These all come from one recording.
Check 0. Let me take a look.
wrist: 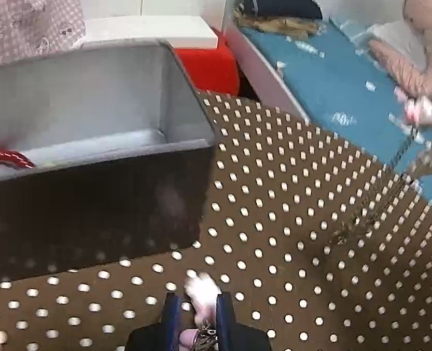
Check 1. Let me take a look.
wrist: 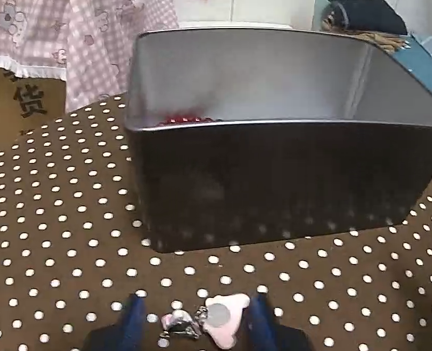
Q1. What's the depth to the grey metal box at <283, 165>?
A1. Approx. 114 millimetres.

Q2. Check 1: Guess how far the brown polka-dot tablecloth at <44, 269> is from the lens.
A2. Approx. 133 millimetres.

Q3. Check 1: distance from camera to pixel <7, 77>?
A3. Approx. 706 millimetres.

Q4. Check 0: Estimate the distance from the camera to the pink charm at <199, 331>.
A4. Approx. 119 millimetres.

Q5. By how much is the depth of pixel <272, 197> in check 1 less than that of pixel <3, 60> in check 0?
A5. 473 millimetres.

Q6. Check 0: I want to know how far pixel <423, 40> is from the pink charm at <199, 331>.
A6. Approx. 1430 millimetres.

